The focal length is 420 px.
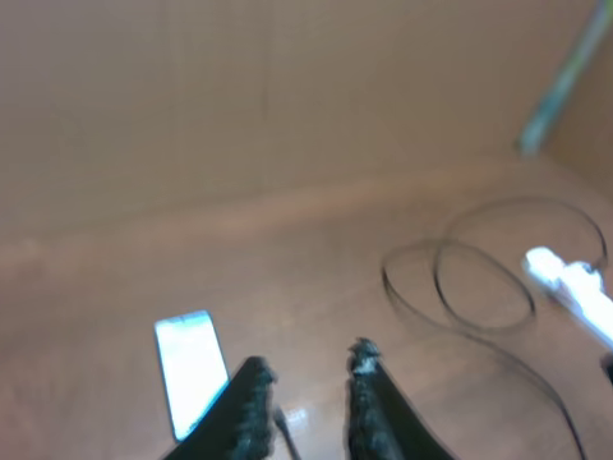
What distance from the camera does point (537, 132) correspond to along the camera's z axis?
104.1 cm

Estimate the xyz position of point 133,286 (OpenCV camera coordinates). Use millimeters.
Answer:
(-246, 81, 582)

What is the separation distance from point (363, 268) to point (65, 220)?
47.2cm

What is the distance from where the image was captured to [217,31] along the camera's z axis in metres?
0.549

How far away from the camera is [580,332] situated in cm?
64.6

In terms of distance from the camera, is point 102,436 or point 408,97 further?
point 408,97

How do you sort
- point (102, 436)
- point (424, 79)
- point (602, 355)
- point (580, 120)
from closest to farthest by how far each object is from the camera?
point (102, 436) < point (602, 355) < point (424, 79) < point (580, 120)

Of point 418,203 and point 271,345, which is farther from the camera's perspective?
point 418,203

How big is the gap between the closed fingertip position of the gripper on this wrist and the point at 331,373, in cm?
46.6

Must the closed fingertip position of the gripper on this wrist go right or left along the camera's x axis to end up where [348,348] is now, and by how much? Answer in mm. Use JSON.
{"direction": "right", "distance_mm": 59}

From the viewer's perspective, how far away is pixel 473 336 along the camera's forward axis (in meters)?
0.611

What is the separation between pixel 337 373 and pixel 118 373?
271 mm

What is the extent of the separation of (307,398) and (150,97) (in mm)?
448

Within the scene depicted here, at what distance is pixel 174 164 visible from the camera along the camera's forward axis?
649 mm

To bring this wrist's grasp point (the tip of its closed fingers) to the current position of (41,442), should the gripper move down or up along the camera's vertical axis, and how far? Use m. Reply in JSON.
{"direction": "down", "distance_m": 0.191}

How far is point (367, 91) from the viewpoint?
72.5 centimetres

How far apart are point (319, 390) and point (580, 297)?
43.7 centimetres

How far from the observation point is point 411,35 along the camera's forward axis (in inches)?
27.16

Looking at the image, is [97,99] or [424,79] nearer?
[97,99]

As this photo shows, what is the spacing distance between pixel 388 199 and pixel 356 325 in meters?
0.304

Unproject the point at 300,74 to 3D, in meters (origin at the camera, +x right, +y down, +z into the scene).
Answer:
(-0.010, -0.242, 0.647)

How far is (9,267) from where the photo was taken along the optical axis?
571mm

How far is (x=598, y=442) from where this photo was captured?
52.4 centimetres

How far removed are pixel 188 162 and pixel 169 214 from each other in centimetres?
9.7

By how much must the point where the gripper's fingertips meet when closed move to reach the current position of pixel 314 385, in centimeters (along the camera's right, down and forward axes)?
(1.3, 16.1, 42.5)

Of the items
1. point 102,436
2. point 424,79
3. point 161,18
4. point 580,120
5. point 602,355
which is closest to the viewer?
point 102,436

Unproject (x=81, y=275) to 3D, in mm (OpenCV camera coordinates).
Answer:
(-322, 65, 581)
